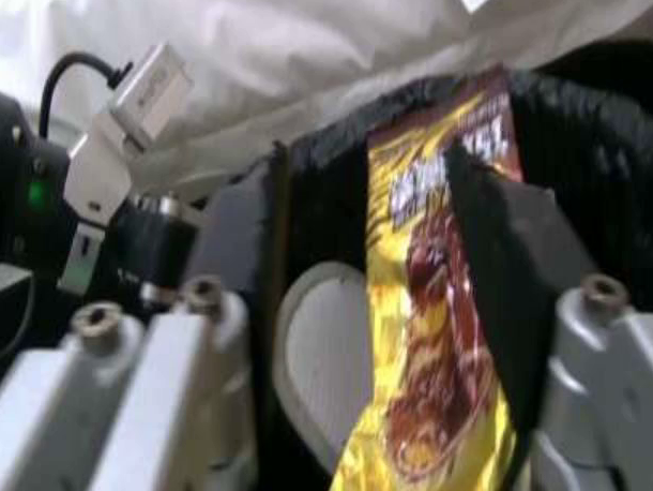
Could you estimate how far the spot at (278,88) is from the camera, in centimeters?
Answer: 44.7 cm
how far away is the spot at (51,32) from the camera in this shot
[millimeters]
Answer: 397 mm
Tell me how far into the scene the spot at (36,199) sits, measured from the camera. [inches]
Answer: 11.1 in
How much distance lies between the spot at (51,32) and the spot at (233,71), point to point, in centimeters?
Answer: 14.3 cm
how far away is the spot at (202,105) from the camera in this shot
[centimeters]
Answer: 43.5 cm
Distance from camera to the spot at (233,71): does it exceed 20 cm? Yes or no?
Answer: yes
